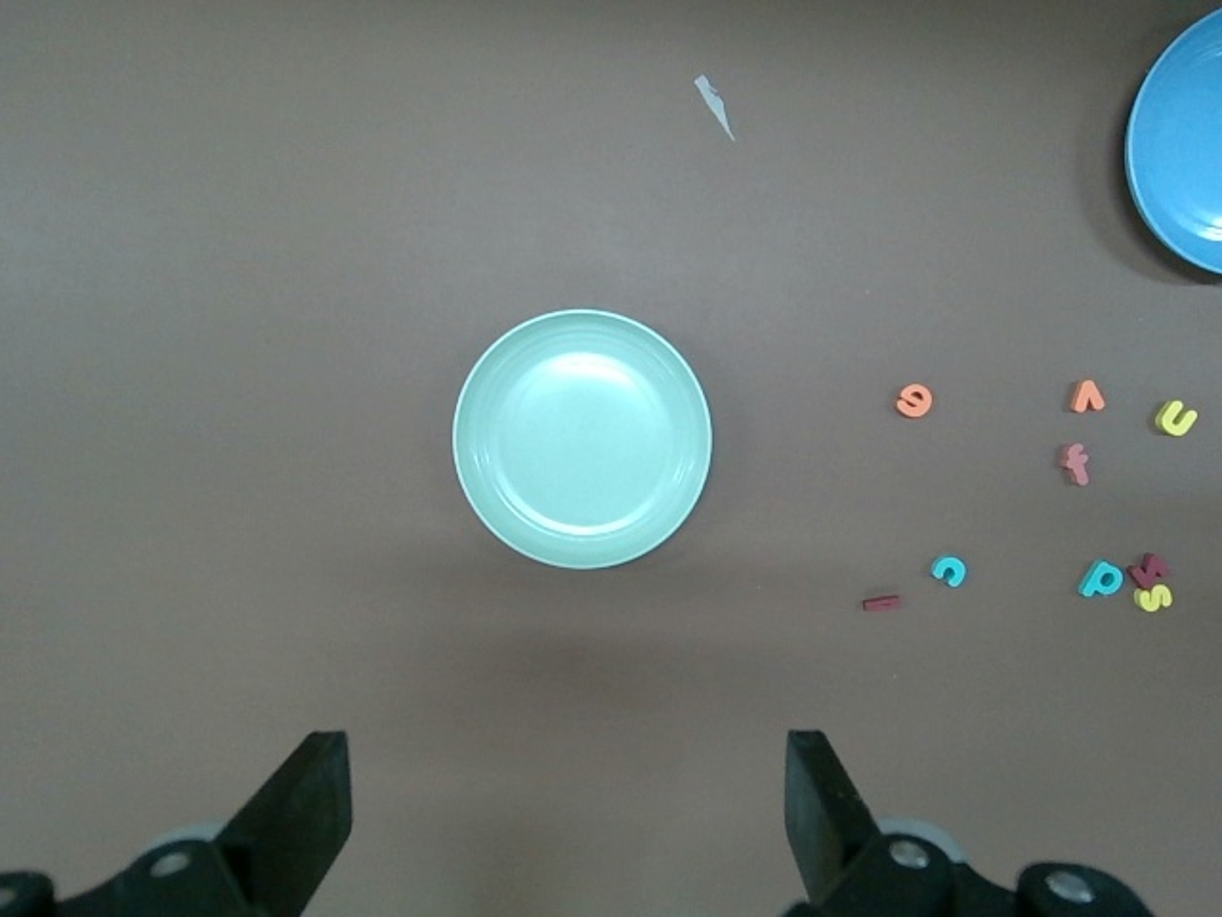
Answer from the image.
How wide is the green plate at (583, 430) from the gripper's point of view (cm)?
Approx. 19.7 centimetres
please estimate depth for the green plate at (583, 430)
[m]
Approx. 0.580 metres
